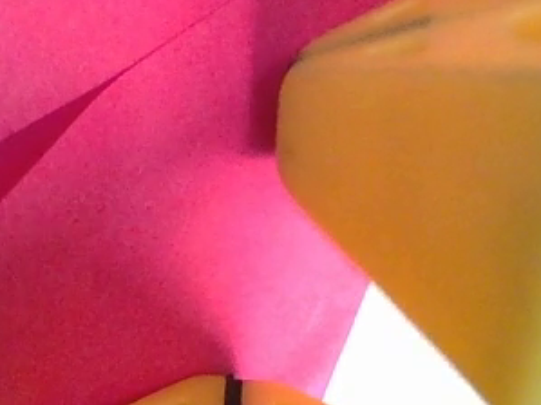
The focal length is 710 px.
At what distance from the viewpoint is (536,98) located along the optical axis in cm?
5.1

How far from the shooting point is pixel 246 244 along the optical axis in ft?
0.278

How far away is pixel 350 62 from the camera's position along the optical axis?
69 millimetres

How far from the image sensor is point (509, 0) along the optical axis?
0.232ft

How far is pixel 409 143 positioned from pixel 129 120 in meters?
0.027

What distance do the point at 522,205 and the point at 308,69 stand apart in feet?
0.088

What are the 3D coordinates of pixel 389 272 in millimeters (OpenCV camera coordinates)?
(11, 7, 70)

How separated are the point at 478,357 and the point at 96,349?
0.130 feet

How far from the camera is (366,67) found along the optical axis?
0.066 metres

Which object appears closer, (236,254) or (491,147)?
(491,147)

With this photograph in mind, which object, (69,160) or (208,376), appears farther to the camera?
(208,376)

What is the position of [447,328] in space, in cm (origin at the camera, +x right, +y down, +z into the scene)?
(1.6, 1.1, 6.6)

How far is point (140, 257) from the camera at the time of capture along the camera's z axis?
3.01 inches

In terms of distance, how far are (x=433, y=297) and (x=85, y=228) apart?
3.4 centimetres

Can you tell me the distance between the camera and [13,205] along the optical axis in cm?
6.6

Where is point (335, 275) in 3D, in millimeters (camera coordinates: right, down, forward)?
(9, 10, 97)

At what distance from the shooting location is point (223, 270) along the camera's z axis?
0.084 meters

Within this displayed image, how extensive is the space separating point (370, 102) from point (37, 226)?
0.112 ft

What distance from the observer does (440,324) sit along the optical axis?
0.067m

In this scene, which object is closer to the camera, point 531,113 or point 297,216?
point 531,113
